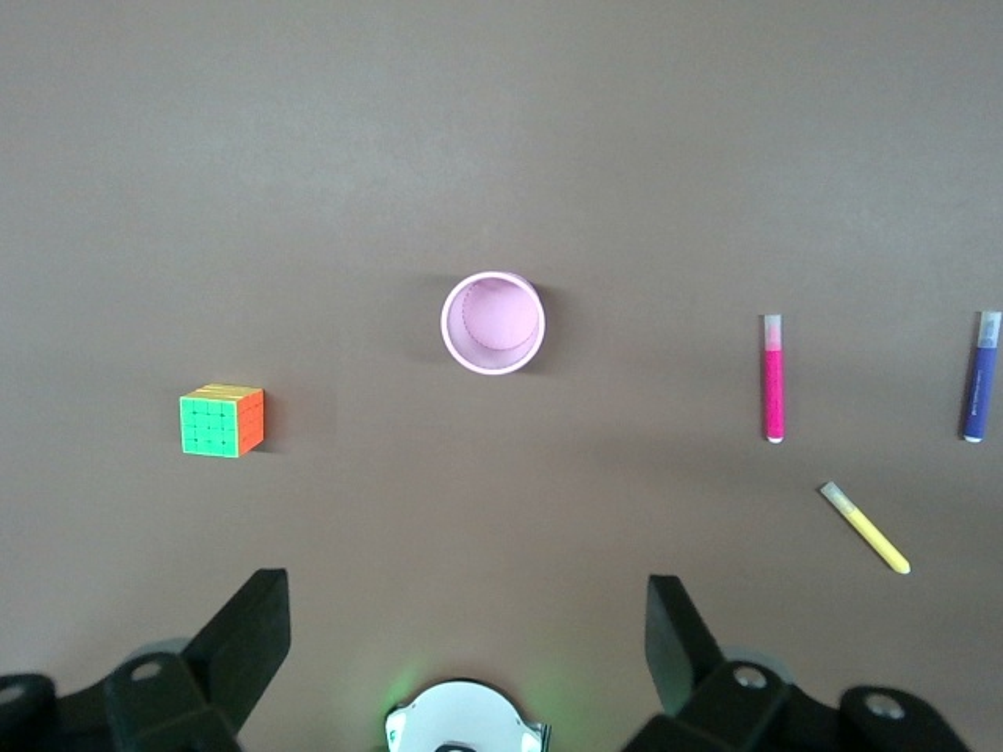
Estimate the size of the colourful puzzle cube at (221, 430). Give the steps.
True span ≈ 7.8 cm
Opposite edges: (221, 384), (221, 456)
Apparent span = 456 - 384 = 72 px
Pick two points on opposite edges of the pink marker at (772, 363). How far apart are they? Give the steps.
True span ≈ 13.0 cm
Opposite edges: (771, 315), (774, 442)
Apparent span = sqrt((774 - 771)^2 + (442 - 315)^2) = 127 px
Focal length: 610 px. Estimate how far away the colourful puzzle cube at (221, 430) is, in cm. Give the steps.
Depth = focal length * true span / apparent span = 610 * 7.8 / 72 = 66.1 cm
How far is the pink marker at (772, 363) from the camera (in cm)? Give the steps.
Depth = focal length * true span / apparent span = 610 * 13.0 / 127 = 62.4 cm
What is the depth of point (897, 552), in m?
0.64
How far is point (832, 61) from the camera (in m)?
0.55
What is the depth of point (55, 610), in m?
0.74
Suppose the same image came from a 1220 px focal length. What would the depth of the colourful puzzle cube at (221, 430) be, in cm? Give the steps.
Depth = focal length * true span / apparent span = 1220 * 7.8 / 72 = 132.2 cm
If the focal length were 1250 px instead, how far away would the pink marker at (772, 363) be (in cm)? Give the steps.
Depth = focal length * true span / apparent span = 1250 * 13.0 / 127 = 128.0 cm
